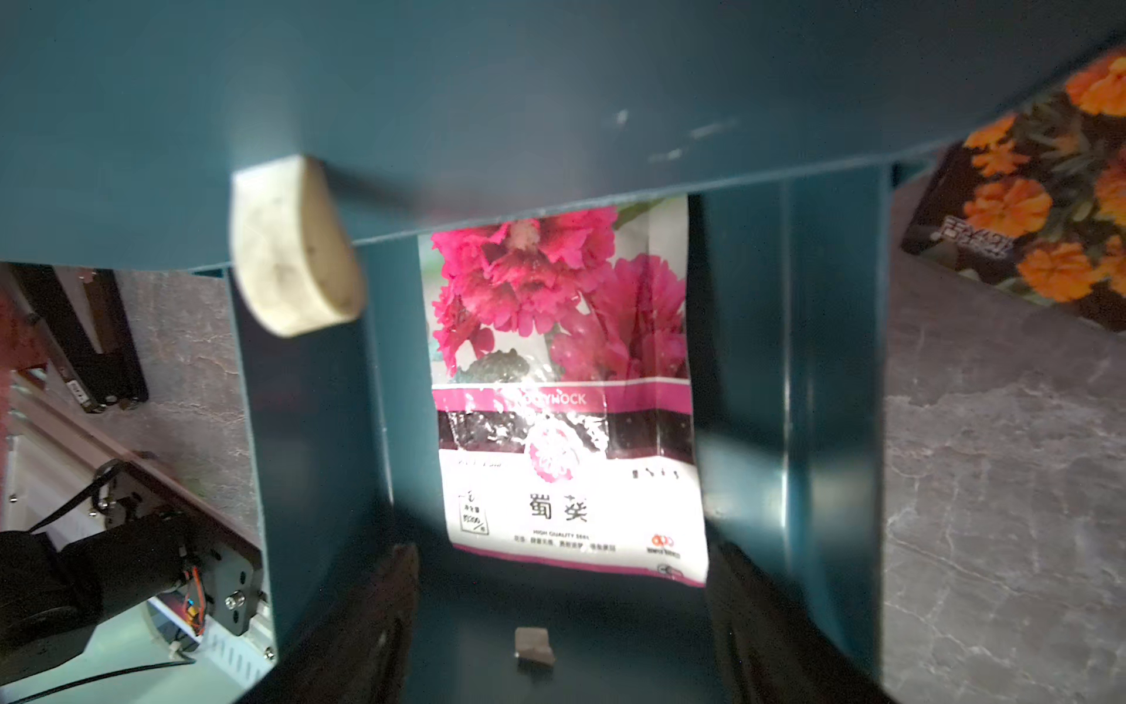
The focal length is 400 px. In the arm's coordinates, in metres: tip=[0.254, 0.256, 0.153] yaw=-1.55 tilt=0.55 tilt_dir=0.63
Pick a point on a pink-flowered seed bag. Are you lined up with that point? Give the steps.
Pink-flowered seed bag: pixel (567, 397)
Spot straight below the gripper: (608, 485)
Offset right in the image ~ -0.016 m
Offset up in the image ~ 0.030 m
Image right, in the arm's axes = (cos(yaw), sin(yaw)) = (cos(-1.55), sin(-1.55)) = (0.021, -1.000)
Image up, in the arm's axes = (-sin(yaw), cos(yaw)) = (1.000, 0.021)
Move = offset right * image right + offset up * image up = -0.016 * (0.021, -1.000) + 0.030 * (1.000, 0.021) = (0.030, 0.017) m
Goal = tip + move = (0.254, 0.256) + (0.030, 0.017) = (0.284, 0.273) m
Distance to move = sqrt(0.030**2 + 0.017**2) = 0.034 m
Lined up (within 0.02 m)? 0.034 >= 0.02, so no
